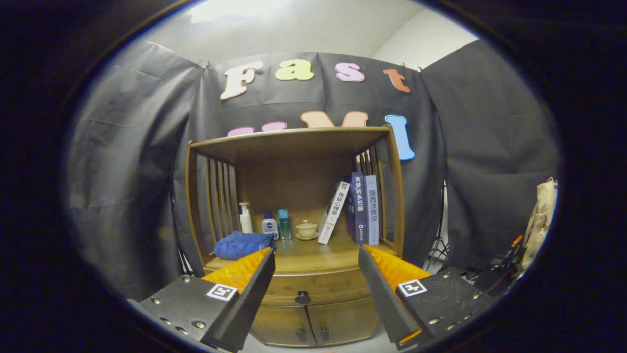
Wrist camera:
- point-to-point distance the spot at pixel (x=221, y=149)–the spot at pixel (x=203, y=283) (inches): 18
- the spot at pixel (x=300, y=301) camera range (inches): 11
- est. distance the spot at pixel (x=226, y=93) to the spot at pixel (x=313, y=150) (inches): 29
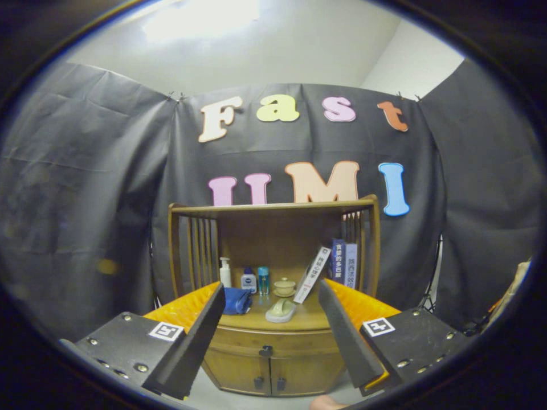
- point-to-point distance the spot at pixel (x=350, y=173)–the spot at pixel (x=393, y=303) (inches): 32
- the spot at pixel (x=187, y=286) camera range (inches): 30
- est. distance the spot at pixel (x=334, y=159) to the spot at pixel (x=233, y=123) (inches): 23
